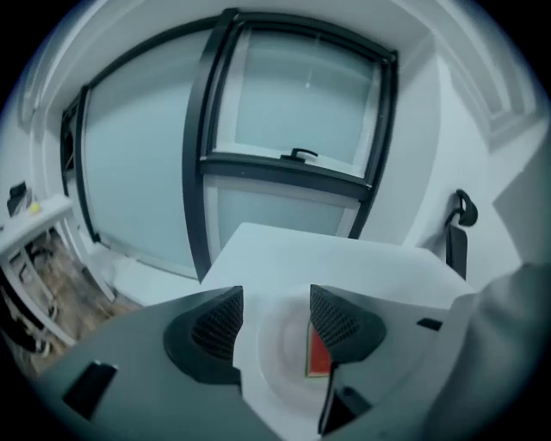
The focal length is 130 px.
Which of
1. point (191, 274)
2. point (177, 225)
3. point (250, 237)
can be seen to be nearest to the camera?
point (250, 237)

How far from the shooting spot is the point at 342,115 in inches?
19.00

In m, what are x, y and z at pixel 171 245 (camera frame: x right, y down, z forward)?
(-0.770, 0.181, 0.793)

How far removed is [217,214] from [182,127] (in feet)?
1.692

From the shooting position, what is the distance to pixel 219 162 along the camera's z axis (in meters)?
0.531

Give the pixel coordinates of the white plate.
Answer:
(273, 362)

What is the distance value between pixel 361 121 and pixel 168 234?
1.351 metres

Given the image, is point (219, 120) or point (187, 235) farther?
point (187, 235)

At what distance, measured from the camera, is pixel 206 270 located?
30.57 inches

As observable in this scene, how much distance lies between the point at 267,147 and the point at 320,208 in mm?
421

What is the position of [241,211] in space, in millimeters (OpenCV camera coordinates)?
(-195, -55, 702)

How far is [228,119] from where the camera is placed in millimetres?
496

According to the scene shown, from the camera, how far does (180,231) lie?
2.432 ft

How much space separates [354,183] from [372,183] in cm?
10.3

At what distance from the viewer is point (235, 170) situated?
0.552m

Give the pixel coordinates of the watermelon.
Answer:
(319, 355)

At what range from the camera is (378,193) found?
1.778ft

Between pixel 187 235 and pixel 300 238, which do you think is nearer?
pixel 300 238

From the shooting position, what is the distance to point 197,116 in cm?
40.7
